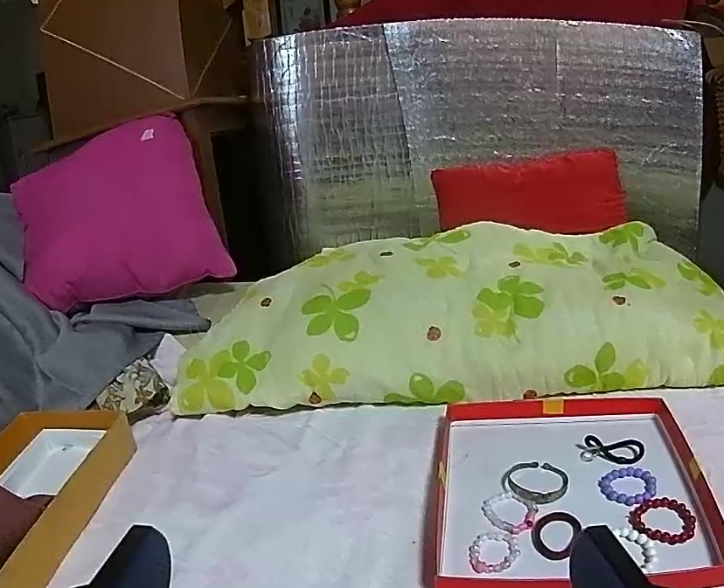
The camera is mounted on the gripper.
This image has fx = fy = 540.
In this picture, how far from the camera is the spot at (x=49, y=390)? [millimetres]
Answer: Approximately 716 mm.
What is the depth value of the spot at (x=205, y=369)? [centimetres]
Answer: It's about 73 cm away.
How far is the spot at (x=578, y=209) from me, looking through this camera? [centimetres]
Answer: 108 cm, roughly.
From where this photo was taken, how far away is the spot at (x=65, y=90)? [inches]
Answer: Close to 41 in.
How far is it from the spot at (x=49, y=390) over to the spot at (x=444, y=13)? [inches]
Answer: Straight line: 42 in.
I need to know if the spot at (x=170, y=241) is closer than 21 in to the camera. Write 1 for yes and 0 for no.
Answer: 0
